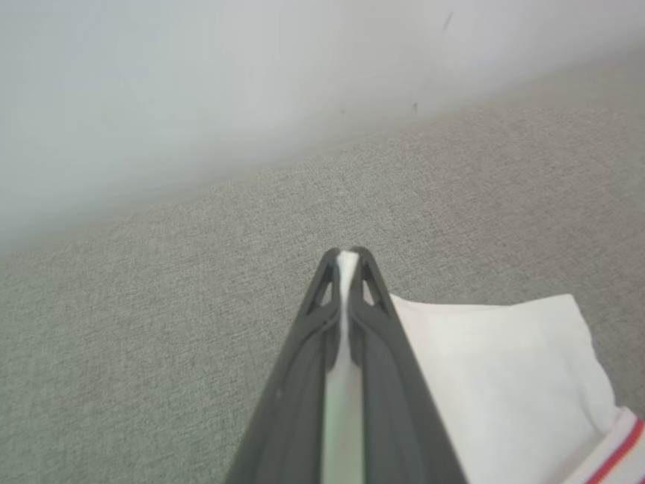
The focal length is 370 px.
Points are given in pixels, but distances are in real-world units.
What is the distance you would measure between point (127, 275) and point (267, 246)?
0.270 ft

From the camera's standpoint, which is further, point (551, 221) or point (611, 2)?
point (611, 2)

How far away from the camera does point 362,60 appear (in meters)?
0.379

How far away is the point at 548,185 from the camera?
8.79 inches

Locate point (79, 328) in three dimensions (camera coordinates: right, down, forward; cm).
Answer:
(-12.6, 4.5, 19.1)

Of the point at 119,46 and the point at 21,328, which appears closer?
the point at 21,328

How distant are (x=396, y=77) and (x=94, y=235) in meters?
0.336

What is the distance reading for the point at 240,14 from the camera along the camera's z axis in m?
0.316

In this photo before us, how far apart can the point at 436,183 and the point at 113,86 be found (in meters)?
0.289

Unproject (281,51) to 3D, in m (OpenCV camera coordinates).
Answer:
(-0.038, -0.182, 0.349)

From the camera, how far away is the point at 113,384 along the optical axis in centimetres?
16.8

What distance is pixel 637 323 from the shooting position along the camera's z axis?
6.24 inches

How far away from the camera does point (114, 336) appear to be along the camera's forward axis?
0.606 ft

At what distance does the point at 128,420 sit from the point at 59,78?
0.958 ft

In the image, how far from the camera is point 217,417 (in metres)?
0.153

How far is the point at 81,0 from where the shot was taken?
27.4 cm

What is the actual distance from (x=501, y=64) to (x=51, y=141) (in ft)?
1.630

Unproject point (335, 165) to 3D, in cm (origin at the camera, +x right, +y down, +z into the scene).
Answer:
(1.0, -5.5, 26.3)

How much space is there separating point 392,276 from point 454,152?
124 mm

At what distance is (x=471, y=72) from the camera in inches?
16.83

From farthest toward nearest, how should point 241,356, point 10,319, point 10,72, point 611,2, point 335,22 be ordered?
point 611,2 > point 335,22 > point 10,72 > point 10,319 > point 241,356

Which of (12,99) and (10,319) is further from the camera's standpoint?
(12,99)

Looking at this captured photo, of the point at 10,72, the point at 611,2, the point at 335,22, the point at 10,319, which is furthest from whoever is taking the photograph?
the point at 611,2
